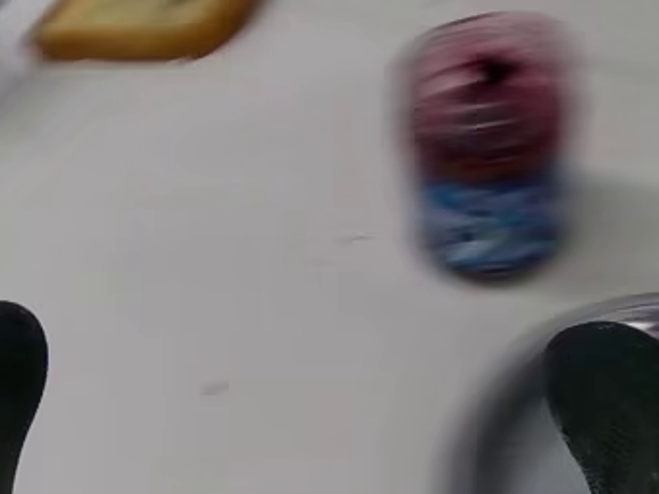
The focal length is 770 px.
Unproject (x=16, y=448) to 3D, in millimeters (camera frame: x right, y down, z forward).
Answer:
(-38, 25, 88)

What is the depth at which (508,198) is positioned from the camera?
0.266 metres

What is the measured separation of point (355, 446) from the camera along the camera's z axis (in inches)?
10.04

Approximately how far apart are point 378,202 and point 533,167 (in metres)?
0.082

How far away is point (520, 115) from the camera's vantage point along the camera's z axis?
250 millimetres

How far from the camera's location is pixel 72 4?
0.488 m

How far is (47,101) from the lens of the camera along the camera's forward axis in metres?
0.443

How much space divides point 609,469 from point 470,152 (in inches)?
6.74

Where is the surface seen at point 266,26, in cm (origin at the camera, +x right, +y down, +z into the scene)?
(-3.7, -12.6, 44.7)

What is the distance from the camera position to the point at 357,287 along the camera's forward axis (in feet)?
0.988

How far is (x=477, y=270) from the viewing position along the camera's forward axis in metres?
0.288

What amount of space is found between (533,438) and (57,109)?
12.78 inches

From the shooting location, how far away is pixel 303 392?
0.897 ft

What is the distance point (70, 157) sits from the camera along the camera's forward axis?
1.310 ft

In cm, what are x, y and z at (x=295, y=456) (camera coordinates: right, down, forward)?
(-1.2, 7.1, 25.7)
